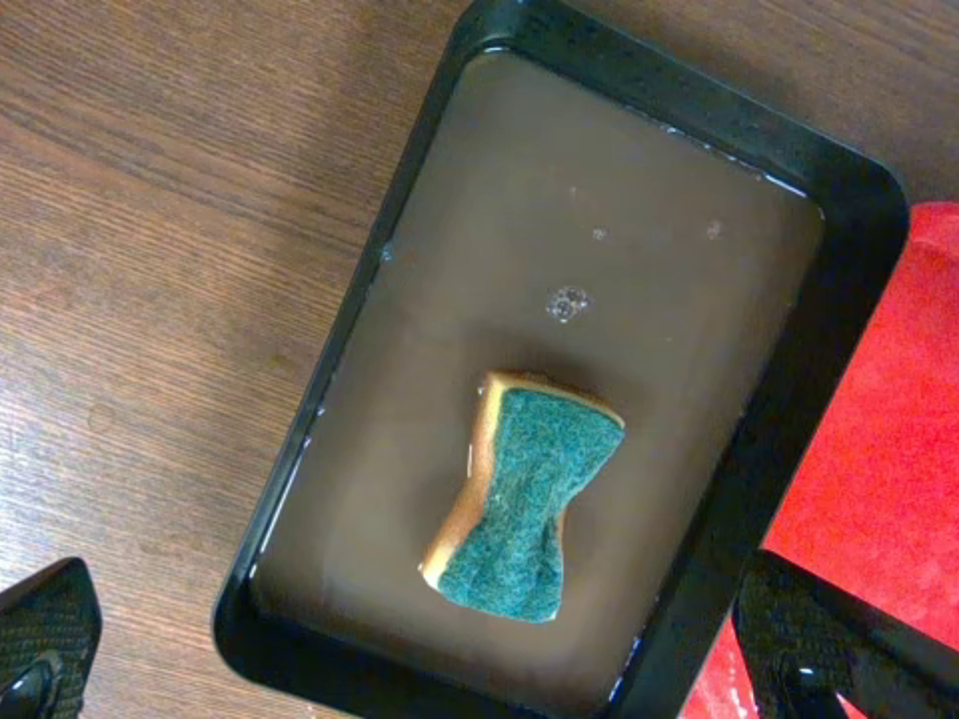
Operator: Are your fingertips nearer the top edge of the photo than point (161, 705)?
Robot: Yes.
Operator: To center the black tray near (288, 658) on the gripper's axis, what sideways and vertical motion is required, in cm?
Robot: Left by 5.3cm and down by 15.1cm.
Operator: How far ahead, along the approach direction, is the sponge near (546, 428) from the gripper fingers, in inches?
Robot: 5.6in.
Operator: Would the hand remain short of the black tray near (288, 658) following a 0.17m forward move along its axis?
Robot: No.
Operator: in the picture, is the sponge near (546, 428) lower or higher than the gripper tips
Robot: Higher.
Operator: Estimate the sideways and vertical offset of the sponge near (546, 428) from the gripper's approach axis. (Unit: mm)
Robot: Right by 49mm and down by 61mm.
